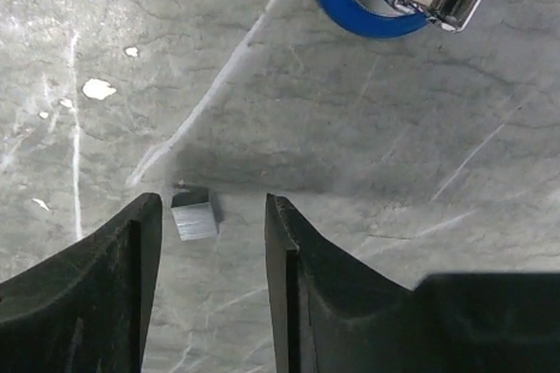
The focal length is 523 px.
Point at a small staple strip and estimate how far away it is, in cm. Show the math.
Pixel: (195, 215)
Opposite edges: (174, 220), (215, 206)
Apparent span = √((215 - 174)² + (220 - 206)²) = 43 px
Actual span ≈ 1.3 cm
Depth = focal length · actual span / apparent span = 523 · 1.3 / 43 = 15.8 cm
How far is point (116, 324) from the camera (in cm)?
10.0
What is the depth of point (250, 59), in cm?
13.9
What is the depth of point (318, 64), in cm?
14.0
